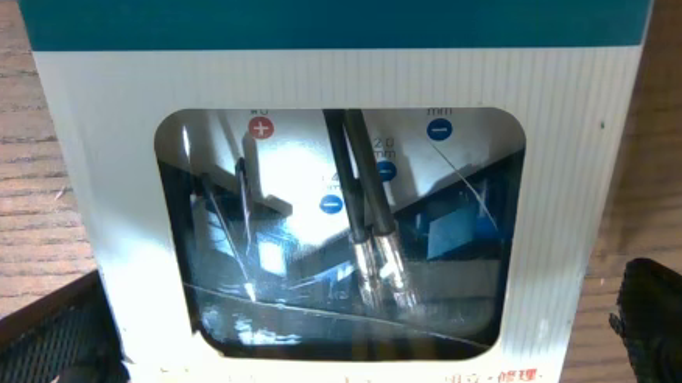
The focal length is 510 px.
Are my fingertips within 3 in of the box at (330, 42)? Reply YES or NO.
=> YES.
